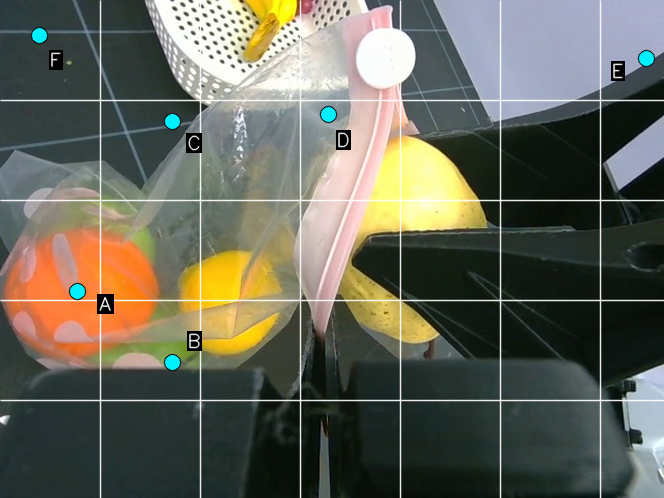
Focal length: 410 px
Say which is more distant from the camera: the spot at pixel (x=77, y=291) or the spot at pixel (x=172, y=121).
The spot at pixel (x=172, y=121).
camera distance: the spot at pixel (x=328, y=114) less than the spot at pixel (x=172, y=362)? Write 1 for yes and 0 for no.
1
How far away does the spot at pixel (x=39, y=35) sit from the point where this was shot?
Roughly 36.5 cm.
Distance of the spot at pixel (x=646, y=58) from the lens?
Roughly 54.6 cm.
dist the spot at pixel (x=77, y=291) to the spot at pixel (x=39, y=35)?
Roughly 26.3 cm.
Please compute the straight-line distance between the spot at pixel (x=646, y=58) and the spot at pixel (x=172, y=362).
Roughly 68.8 cm.
